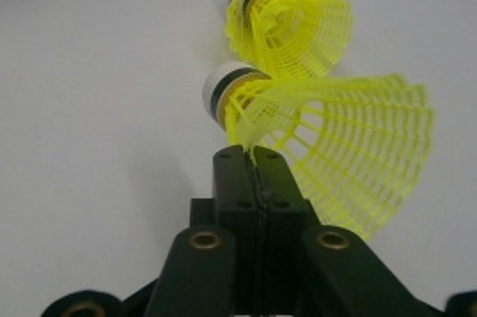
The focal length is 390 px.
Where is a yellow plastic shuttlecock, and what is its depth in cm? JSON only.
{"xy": [289, 20], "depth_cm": 25.7}
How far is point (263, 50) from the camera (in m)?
0.252
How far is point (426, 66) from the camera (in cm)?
27.7
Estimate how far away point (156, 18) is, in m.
0.285
